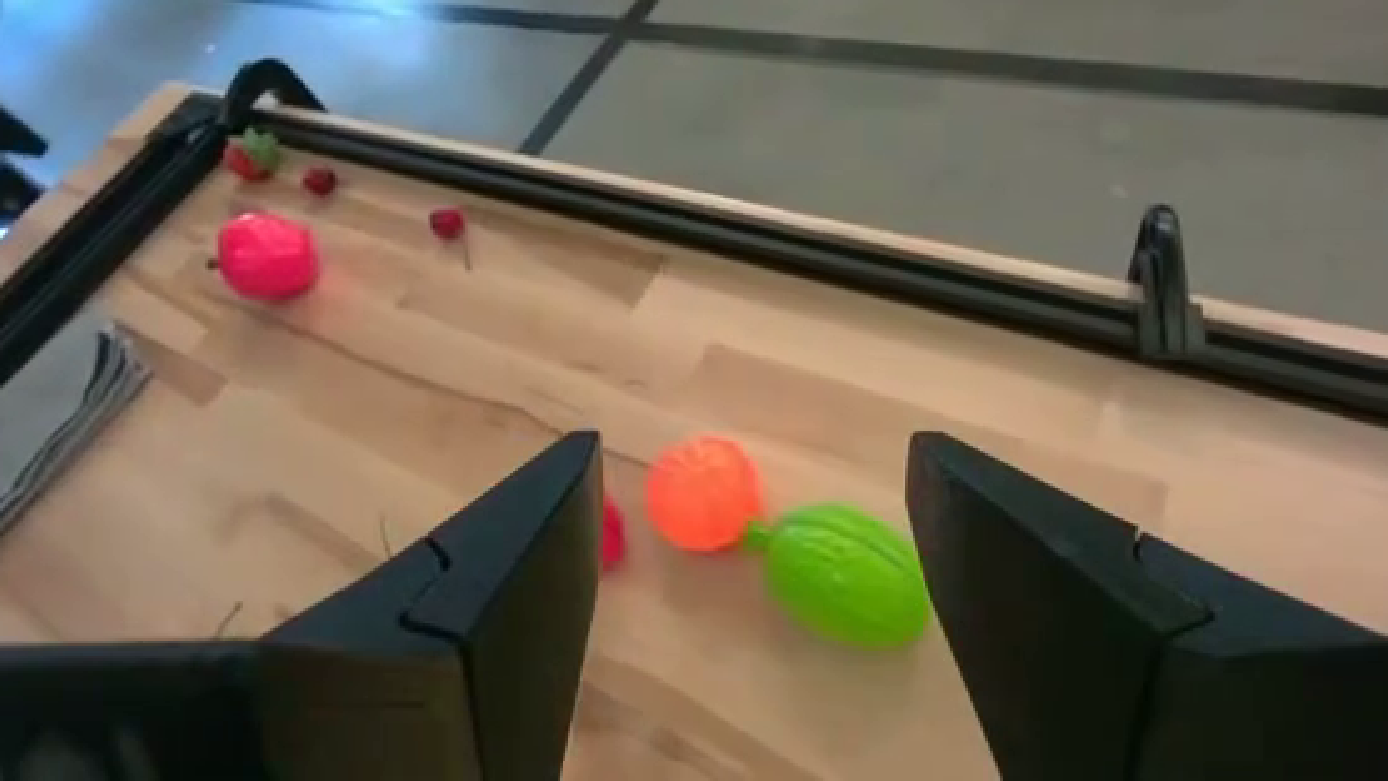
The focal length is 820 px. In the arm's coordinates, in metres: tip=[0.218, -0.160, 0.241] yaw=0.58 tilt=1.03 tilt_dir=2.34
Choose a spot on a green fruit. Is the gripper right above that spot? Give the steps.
Green fruit: at (844, 571)
Going straight down, the gripper lands at: (931, 765)
Error right in the image ≈ -0.020 m
Error up in the image ≈ 0.061 m
Image right, in the arm's axes = (cos(yaw), sin(yaw)) = (cos(0.58), sin(0.58)) = (0.836, 0.548)
Image up, in the arm's axes = (-sin(yaw), cos(yaw)) = (-0.548, 0.836)
Move = error right × image right + error up × image up = -0.020 × (0.836, 0.548) + 0.061 × (-0.548, 0.836) = (-0.050, 0.040) m
Goal = tip + move = (0.218, -0.160) + (-0.050, 0.040) = (0.168, -0.120) m
Length of the move = √((-0.050)² + 0.040²) = 0.064 m
Lined up (within 0.02 m)? 0.064 ≥ 0.02, so no
